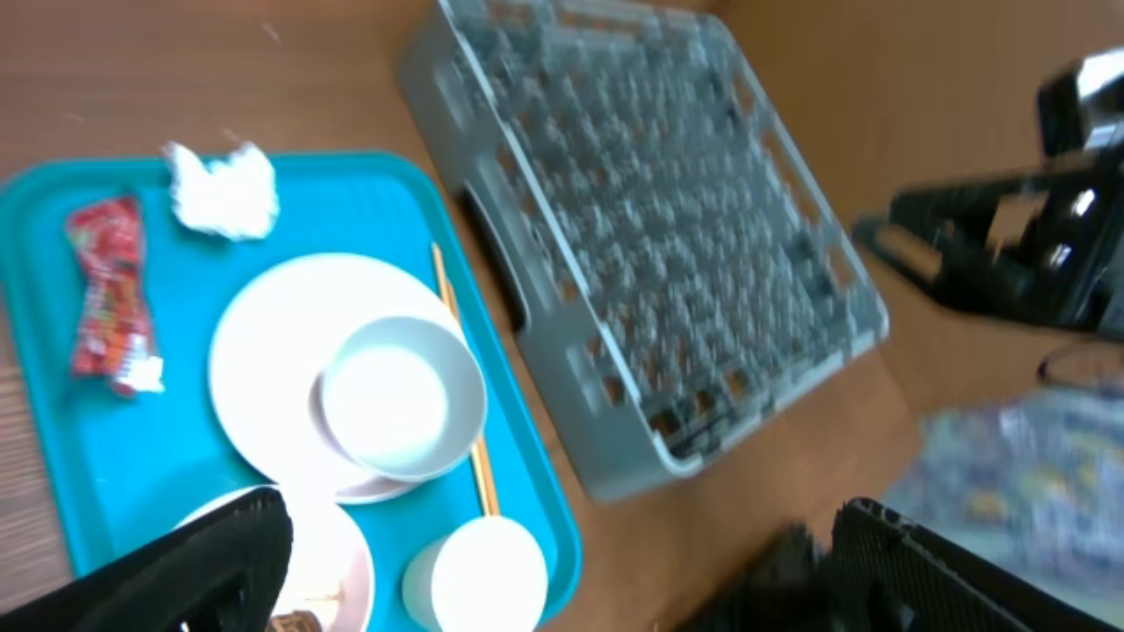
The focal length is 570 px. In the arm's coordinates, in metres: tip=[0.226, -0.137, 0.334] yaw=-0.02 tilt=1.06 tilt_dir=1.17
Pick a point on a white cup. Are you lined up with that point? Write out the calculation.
White cup: pixel (475, 581)
Going straight down, the gripper lands at: (251, 589)
Error right in the picture ≈ 0.113 m
Error up in the picture ≈ 0.006 m
Picture right, in the arm's axes = (cos(yaw), sin(yaw)) = (cos(-0.02), sin(-0.02)) = (1.000, -0.020)
Picture up, in the arm's axes = (-sin(yaw), cos(yaw)) = (0.020, 1.000)
Move = error right * picture right + error up * picture up = 0.113 * (1.000, -0.020) + 0.006 * (0.020, 1.000) = (0.113, 0.004) m
Target = tip + move = (0.226, -0.137) + (0.113, 0.004) = (0.339, -0.133) m
Distance to move = sqrt(0.113^2 + 0.004^2) = 0.113 m
Lined up (within 0.02 m)? 0.113 >= 0.02, so no
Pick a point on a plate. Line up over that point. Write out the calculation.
Plate: pixel (318, 295)
Going straight down, the gripper lands at: (251, 589)
Error right in the picture ≈ -0.002 m
Error up in the picture ≈ 0.201 m
Picture right, in the arm's axes = (cos(yaw), sin(yaw)) = (cos(-0.02), sin(-0.02)) = (1.000, -0.020)
Picture up, in the arm's axes = (-sin(yaw), cos(yaw)) = (0.020, 1.000)
Move = error right * picture right + error up * picture up = -0.002 * (1.000, -0.020) + 0.201 * (0.020, 1.000) = (0.002, 0.201) m
Target = tip + move = (0.226, -0.137) + (0.002, 0.201) = (0.228, 0.064) m
Distance to move = sqrt(0.002^2 + 0.201^2) = 0.201 m
Lined up before the move (within 0.02 m)? 0.201 >= 0.02, so no
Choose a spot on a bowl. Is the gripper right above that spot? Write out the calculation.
Bowl: pixel (404, 394)
Going straight down, the gripper lands at: (251, 589)
Error right in the picture ≈ 0.077 m
Error up in the picture ≈ 0.143 m
Picture right, in the arm's axes = (cos(yaw), sin(yaw)) = (cos(-0.02), sin(-0.02)) = (1.000, -0.020)
Picture up, in the arm's axes = (-sin(yaw), cos(yaw)) = (0.020, 1.000)
Move = error right * picture right + error up * picture up = 0.077 * (1.000, -0.020) + 0.143 * (0.020, 1.000) = (0.080, 0.141) m
Target = tip + move = (0.226, -0.137) + (0.080, 0.141) = (0.306, 0.004) m
Distance to move = sqrt(0.080^2 + 0.141^2) = 0.162 m
Lined up (within 0.02 m)? 0.162 >= 0.02, so no
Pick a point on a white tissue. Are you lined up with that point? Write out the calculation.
White tissue: pixel (223, 192)
Going straight down, the gripper lands at: (251, 589)
Error right in the picture ≈ -0.082 m
Error up in the picture ≈ 0.249 m
Picture right, in the arm's axes = (cos(yaw), sin(yaw)) = (cos(-0.02), sin(-0.02)) = (1.000, -0.020)
Picture up, in the arm's axes = (-sin(yaw), cos(yaw)) = (0.020, 1.000)
Move = error right * picture right + error up * picture up = -0.082 * (1.000, -0.020) + 0.249 * (0.020, 1.000) = (-0.077, 0.251) m
Target = tip + move = (0.226, -0.137) + (-0.077, 0.251) = (0.149, 0.114) m
Distance to move = sqrt((-0.077)^2 + 0.251^2) = 0.263 m
Lined up (within 0.02 m)? 0.263 >= 0.02, so no
